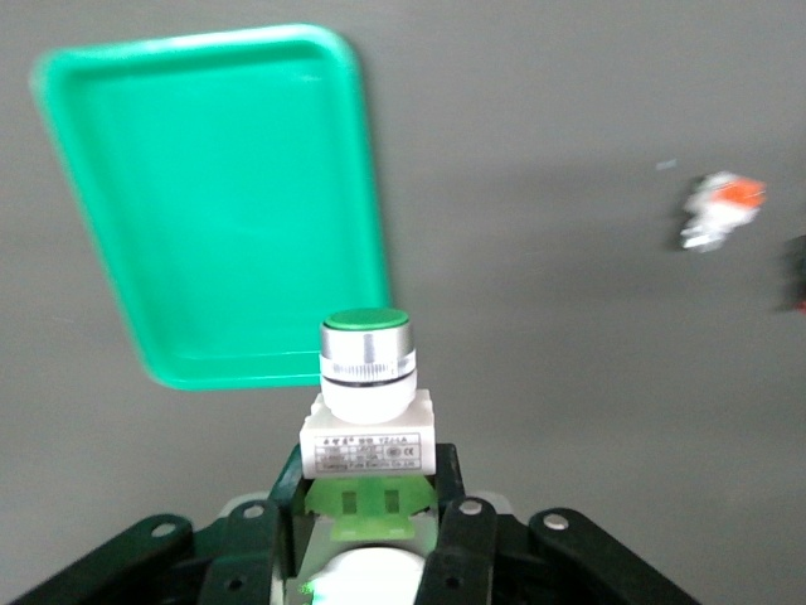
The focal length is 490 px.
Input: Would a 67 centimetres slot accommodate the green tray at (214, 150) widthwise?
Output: Yes
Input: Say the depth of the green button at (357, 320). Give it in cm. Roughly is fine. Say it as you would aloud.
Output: Fifteen centimetres
